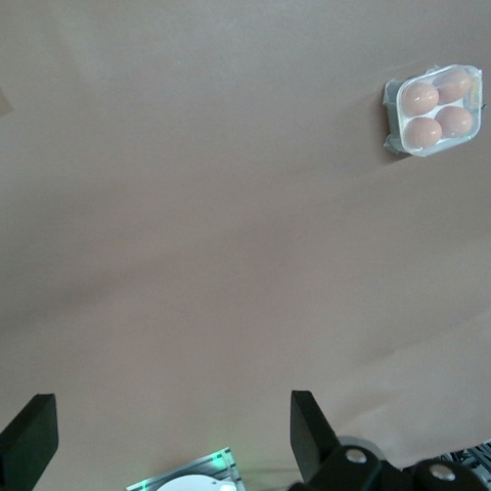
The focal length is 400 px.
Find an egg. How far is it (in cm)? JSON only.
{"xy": [418, 96], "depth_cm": 50.1}
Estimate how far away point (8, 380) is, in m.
0.578
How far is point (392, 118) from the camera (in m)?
0.542
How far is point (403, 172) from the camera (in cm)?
58.5
